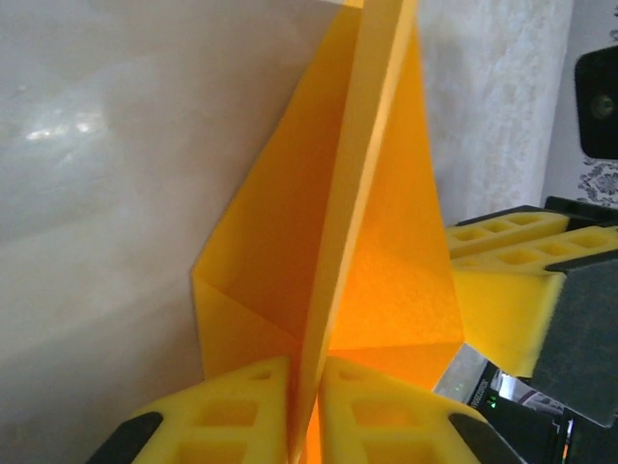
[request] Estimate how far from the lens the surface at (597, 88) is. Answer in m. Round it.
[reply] 0.14
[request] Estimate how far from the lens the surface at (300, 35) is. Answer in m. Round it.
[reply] 0.09
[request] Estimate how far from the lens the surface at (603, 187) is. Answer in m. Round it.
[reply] 0.51
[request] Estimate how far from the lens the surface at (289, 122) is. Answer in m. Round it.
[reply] 0.09
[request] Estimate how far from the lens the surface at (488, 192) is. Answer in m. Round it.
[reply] 0.27
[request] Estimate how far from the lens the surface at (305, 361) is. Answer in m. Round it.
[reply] 0.08
